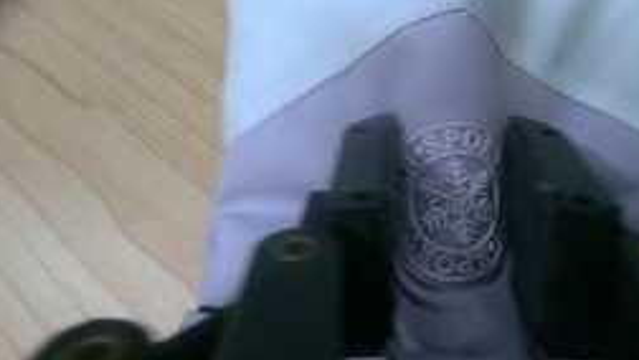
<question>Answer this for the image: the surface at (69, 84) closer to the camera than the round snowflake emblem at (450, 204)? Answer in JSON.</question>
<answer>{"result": false}</answer>
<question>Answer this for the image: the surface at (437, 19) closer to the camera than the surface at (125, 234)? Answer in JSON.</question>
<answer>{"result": true}</answer>
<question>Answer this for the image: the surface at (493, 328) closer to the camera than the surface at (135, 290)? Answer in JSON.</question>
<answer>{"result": true}</answer>
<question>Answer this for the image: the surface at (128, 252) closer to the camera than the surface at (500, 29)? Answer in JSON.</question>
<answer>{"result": false}</answer>
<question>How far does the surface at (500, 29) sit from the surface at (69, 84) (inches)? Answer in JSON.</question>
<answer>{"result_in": 5}</answer>
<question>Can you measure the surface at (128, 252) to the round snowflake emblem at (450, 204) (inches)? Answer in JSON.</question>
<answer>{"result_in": 4}</answer>
